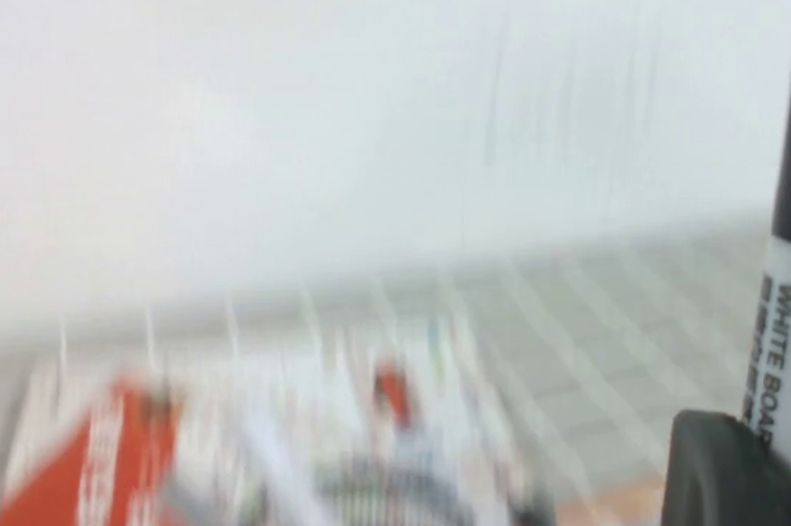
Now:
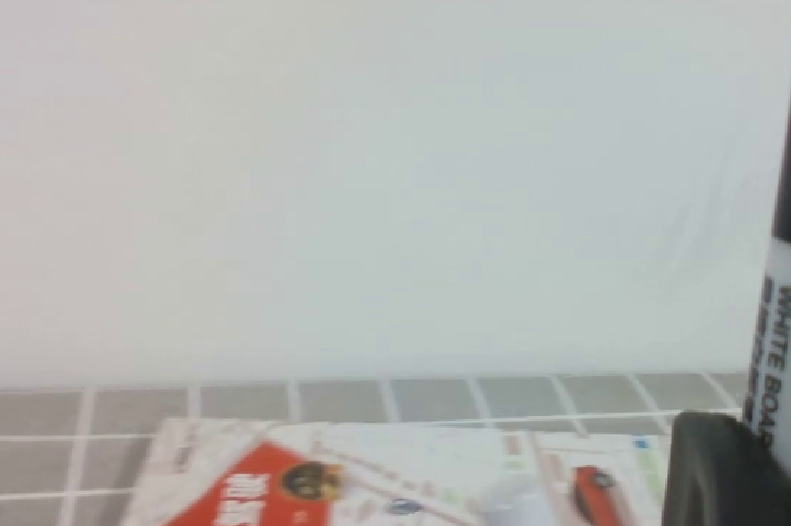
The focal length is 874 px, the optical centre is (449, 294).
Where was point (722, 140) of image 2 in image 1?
[486, 77]
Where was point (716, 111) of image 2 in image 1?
[477, 54]
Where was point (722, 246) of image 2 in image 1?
[502, 163]
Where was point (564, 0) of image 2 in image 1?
out of view
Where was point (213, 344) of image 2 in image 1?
[75, 294]
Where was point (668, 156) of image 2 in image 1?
[443, 95]
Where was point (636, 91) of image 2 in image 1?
[406, 45]
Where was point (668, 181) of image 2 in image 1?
[447, 115]
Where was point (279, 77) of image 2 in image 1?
[91, 66]
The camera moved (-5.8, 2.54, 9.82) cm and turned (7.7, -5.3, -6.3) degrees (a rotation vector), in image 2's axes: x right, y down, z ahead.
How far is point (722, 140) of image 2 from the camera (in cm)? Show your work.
Match in image 1: (486, 77)
Lens distortion: small
Without the rotation = (486, 77) rotated by (-7.7, 5.3, 6.3) degrees = (583, 206)
Disparity in x = 583 - 722 = -139 px
Pixels from centre = 583 - 449 = 134 px
Depth = (focal length * move right - pixels from centre * move ahead) / disparity = (874 * (-5.8) - 134 * 9.82) / (-139) = (-5069.2 - 1315.88) / (-139) = -6385.08 / (-139) = 45.9 cm
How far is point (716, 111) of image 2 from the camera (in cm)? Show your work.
Match in image 1: (477, 54)
Lens distortion: small
Without the rotation = (477, 54) rotated by (-7.7, 5.3, 6.3) degrees = (576, 184)
Disparity in x = 576 - 716 = -140 px
Pixels from centre = 576 - 449 = 127 px
Depth = (focal length * move right - pixels from centre * move ahead) / disparity = (874 * (-5.8) - 127 * 9.82) / (-140) = (-5069.2 - 1247.14) / (-140) = -6316.34 / (-140) = 45.1 cm
